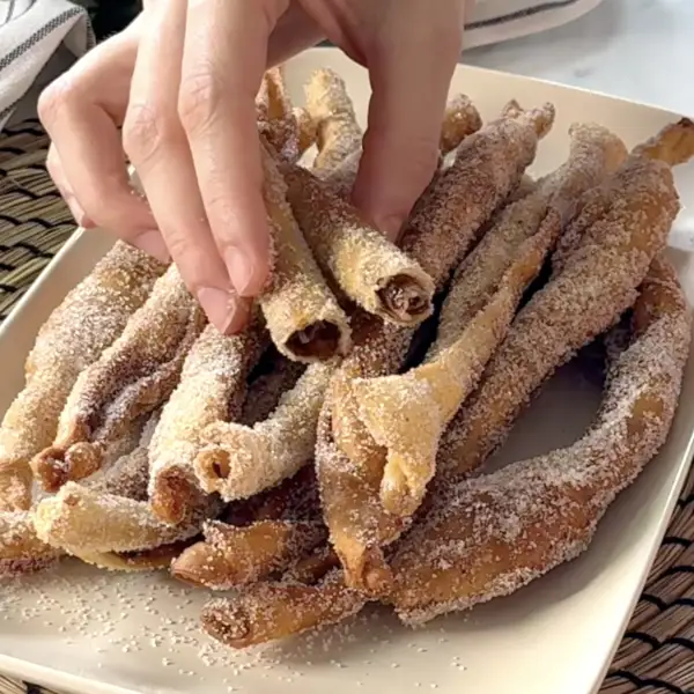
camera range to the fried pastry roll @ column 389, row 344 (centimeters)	47.7
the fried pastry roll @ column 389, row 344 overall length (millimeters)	125
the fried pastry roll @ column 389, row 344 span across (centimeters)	1.4
